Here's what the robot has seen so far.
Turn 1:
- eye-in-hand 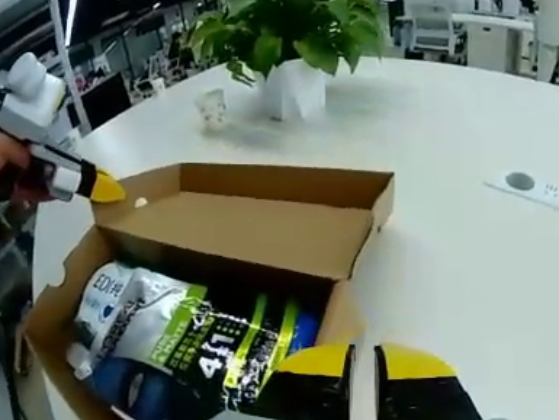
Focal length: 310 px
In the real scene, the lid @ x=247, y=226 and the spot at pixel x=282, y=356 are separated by 0.144 metres, point to point.
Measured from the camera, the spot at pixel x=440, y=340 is 0.197 metres away.
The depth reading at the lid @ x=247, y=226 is 0.291 metres.
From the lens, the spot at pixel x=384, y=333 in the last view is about 0.220 metres away.
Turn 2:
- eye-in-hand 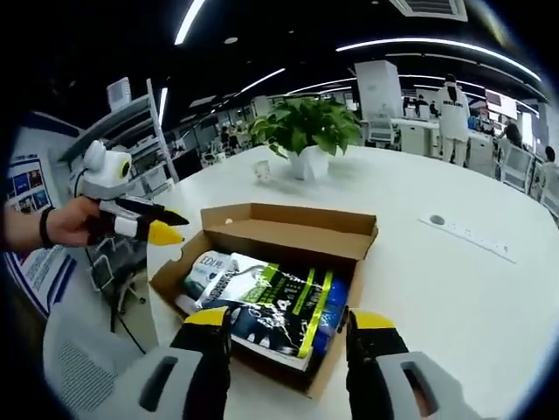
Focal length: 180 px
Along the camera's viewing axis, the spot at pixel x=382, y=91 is 3.520 metres out.
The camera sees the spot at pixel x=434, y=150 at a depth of 2.217 metres.
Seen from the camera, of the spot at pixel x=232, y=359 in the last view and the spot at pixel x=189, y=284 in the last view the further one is the spot at pixel x=189, y=284 in the last view.
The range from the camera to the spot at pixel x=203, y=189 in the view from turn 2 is 0.887 metres.
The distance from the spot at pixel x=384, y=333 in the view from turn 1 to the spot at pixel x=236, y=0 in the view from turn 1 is 0.509 metres.
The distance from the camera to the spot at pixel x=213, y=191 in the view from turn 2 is 0.815 metres.
